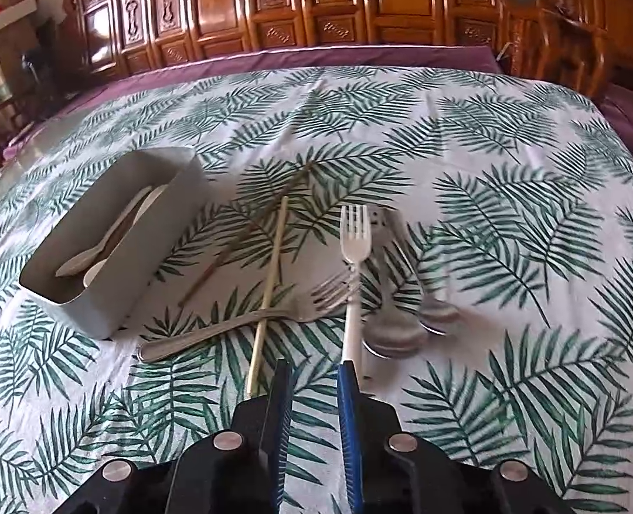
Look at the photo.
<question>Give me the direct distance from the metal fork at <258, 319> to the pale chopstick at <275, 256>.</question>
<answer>~6.3 cm</answer>
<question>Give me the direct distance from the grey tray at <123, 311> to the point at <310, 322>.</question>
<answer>~15.9 cm</answer>
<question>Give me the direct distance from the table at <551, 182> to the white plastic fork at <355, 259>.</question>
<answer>~24.1 cm</answer>
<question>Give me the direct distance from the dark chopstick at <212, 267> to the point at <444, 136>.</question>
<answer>~30.5 cm</answer>
